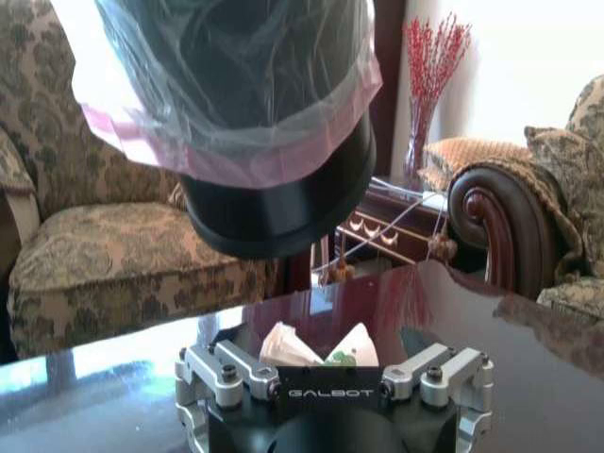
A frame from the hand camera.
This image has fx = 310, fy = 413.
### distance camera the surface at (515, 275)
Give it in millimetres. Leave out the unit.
922

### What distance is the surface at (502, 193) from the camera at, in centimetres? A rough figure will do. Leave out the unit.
94

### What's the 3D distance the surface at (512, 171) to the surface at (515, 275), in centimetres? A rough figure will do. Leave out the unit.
24

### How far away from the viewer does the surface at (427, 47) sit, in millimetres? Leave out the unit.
1943

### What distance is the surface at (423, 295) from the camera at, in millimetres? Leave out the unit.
499

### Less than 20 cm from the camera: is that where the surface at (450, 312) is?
No.

